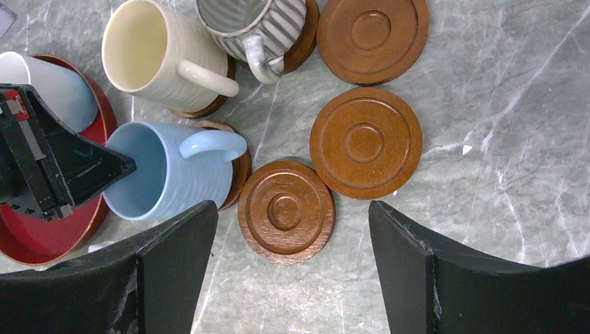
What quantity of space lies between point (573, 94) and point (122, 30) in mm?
423

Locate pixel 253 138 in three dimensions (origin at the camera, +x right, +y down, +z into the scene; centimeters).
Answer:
(-4.7, -3.2, 36.0)

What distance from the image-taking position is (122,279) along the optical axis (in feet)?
0.246

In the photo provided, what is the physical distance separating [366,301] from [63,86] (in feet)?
1.431

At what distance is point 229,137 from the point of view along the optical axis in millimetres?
285

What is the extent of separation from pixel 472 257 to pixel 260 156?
295 mm

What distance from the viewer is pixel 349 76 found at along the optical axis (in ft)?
1.024

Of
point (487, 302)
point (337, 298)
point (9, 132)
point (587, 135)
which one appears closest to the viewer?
point (487, 302)

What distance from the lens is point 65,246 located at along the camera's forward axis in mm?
460

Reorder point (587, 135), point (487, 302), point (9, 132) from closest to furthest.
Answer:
point (487, 302)
point (9, 132)
point (587, 135)

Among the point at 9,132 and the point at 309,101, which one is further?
the point at 309,101

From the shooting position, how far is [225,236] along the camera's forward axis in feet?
1.212

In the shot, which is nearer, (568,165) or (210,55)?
(568,165)

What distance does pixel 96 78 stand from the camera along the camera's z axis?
45.4cm

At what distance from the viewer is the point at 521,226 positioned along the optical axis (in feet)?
0.866

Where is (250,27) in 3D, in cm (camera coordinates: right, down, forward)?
(-3.8, -11.9, 26.7)

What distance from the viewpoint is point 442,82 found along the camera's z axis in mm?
290

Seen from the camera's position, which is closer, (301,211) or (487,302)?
(487,302)

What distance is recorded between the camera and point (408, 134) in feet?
0.952

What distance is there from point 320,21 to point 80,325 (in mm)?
326

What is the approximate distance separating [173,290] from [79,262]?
32mm

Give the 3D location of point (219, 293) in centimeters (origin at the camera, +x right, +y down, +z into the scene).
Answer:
(-8.9, 14.9, 37.0)

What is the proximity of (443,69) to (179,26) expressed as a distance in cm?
25.2
